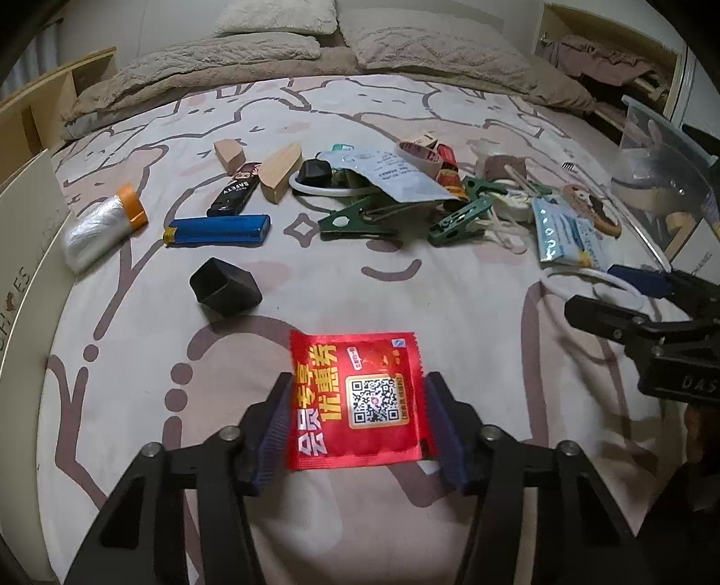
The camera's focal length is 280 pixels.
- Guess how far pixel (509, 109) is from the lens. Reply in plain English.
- 0.544 m.
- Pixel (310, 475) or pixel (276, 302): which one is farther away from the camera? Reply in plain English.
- Pixel (276, 302) is further.
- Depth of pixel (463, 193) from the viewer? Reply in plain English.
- That's 0.207 m.
